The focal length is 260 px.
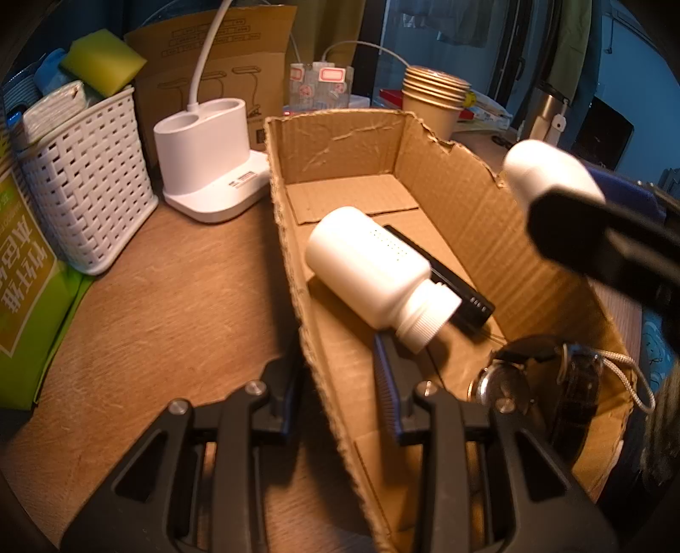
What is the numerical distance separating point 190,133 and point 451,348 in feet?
0.751

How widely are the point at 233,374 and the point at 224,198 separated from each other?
13.3 centimetres

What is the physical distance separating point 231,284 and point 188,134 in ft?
0.398

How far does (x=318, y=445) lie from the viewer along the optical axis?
0.100 metres

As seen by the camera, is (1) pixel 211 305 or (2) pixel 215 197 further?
(2) pixel 215 197

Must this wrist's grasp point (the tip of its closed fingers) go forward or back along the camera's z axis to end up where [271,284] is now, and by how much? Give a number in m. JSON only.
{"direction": "forward", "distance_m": 0.022}

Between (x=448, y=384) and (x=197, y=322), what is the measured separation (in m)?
0.141

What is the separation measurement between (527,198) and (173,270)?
0.618 ft

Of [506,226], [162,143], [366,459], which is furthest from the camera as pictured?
[162,143]

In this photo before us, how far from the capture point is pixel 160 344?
11.8 cm

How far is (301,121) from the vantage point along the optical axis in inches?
6.84

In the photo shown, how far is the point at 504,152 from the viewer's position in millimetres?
367

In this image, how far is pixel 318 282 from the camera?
153mm

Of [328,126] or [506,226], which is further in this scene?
[328,126]

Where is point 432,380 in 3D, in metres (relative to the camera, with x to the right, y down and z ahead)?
(0.049, 0.055, 0.121)

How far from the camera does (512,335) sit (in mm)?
130

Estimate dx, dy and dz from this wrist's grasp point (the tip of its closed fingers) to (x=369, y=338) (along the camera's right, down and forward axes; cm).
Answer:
(1.7, -0.1, 0.3)

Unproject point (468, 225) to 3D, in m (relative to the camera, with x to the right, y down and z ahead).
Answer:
(0.088, -0.033, 0.158)

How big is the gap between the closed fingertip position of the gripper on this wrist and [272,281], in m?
0.055

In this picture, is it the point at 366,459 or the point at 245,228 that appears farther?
the point at 245,228

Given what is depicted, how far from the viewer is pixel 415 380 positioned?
0.275 ft

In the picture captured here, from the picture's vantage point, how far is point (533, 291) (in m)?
0.114

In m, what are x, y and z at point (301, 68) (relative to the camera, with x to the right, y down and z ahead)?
(-0.033, -0.191, 0.185)

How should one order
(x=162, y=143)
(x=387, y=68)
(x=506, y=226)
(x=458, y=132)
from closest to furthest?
(x=506, y=226) < (x=162, y=143) < (x=458, y=132) < (x=387, y=68)

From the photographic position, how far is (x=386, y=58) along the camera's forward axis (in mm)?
1634

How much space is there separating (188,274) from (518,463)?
0.614 ft

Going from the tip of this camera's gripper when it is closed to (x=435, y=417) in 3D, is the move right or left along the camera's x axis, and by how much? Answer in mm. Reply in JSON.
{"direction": "right", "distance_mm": 29}
